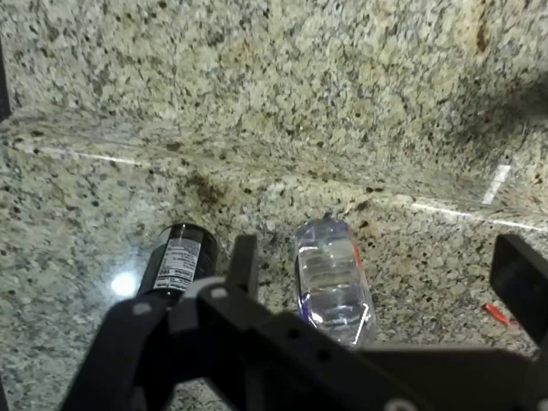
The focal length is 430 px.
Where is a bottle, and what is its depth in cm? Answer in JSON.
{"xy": [334, 302], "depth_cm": 36.1}
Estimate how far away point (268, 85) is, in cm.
50.1
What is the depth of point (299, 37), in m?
0.474
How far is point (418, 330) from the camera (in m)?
0.569
